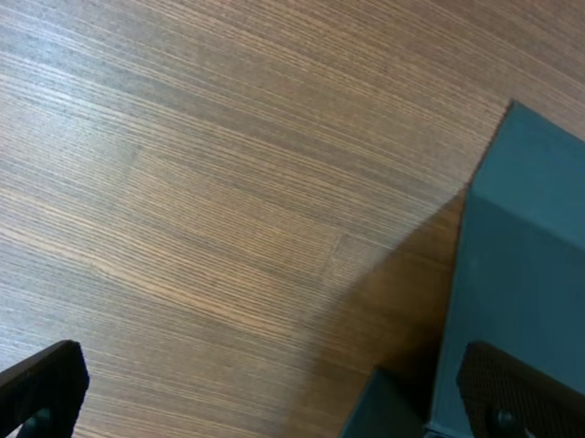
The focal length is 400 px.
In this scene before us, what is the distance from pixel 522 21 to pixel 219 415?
392 mm

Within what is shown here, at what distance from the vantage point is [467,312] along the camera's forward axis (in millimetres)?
287

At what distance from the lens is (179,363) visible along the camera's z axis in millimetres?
306

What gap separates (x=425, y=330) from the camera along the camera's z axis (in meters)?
0.338

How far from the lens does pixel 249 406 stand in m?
0.322

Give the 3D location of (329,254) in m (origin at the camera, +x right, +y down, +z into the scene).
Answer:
(0.029, 0.028, 0.312)

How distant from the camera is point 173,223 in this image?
0.288m

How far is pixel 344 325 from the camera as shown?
12.77 inches

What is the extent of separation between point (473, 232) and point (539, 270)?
0.067m

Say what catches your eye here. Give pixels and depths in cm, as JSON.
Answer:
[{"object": "container lid", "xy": [550, 280], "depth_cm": 32.5}]

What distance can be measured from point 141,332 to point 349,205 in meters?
0.187

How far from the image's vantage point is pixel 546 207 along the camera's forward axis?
13.29 inches

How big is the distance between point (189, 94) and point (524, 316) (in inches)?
11.74

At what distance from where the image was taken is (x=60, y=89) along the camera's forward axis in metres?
0.261

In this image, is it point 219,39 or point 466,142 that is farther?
point 466,142

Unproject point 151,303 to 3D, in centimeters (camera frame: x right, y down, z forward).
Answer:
(-10.7, 6.4, 29.5)

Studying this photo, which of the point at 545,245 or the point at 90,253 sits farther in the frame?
the point at 545,245

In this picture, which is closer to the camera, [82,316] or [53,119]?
[53,119]
